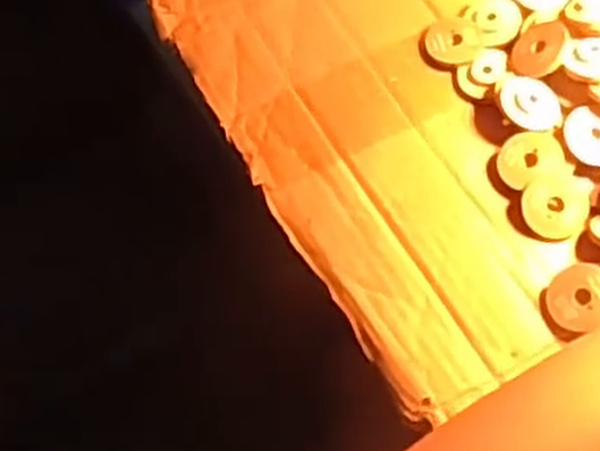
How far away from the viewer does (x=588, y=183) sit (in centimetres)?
38.5

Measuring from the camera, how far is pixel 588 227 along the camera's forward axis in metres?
0.38

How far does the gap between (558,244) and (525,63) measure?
0.280 ft

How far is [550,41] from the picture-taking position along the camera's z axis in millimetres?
405

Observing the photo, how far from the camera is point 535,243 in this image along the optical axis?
0.38 metres

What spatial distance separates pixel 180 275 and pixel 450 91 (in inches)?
12.82

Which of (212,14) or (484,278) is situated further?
(212,14)

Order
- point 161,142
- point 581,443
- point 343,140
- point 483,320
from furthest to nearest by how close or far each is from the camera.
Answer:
point 161,142, point 343,140, point 483,320, point 581,443

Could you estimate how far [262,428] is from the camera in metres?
0.70

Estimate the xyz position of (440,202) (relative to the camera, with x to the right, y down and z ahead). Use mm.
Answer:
(61, -10, 393)

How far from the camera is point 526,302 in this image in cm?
37.1

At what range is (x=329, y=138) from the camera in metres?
0.41

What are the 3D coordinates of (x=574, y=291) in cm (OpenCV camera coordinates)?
(10.9, 2.6, 36.1)

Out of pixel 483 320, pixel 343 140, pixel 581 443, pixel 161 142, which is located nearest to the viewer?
pixel 581 443

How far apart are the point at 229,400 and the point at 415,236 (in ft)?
1.15

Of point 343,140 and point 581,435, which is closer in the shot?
point 581,435

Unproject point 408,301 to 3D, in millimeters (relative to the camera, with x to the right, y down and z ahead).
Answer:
(45, 31, 372)

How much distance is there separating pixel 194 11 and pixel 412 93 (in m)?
0.11

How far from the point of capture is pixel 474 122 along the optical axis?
413 mm

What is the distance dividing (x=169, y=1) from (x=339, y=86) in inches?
3.52

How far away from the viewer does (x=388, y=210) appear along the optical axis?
391mm

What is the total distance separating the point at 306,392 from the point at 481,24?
15.10 inches

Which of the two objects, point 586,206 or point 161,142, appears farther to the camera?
point 161,142
